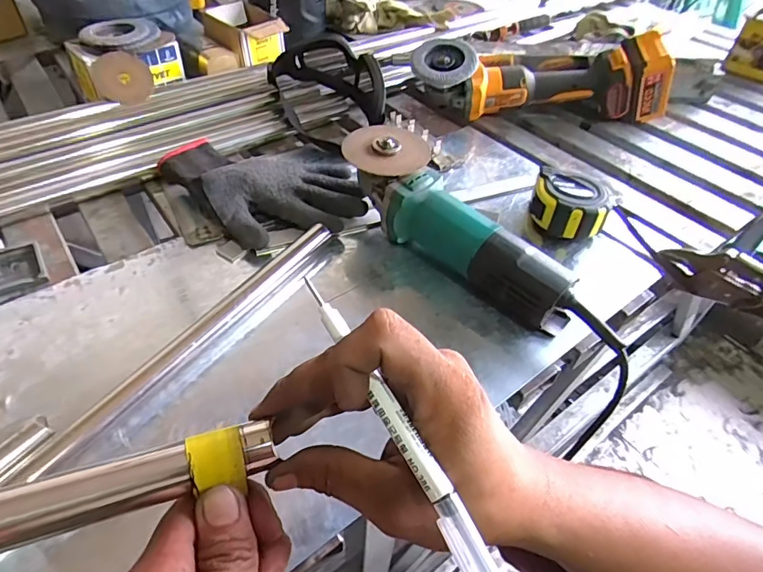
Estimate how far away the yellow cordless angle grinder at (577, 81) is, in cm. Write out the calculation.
Edge pixels: (414, 87), (673, 76)
Actual span ≈ 38.5 cm
Span in pixels = √((673 − 414)² + (87 − 76)²) = 259 px
Focal length ≈ 480 px
Depth = focal length × actual span / span in pixels = 480 × 38.5 / 259 = 71.4 cm
